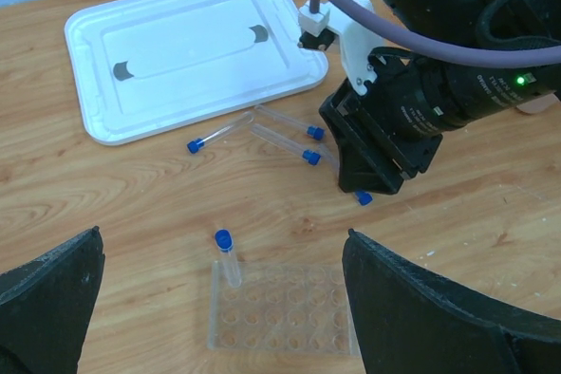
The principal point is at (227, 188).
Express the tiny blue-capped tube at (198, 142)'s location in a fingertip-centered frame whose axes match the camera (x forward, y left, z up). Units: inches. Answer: (12.0, 1.2, 2.7)
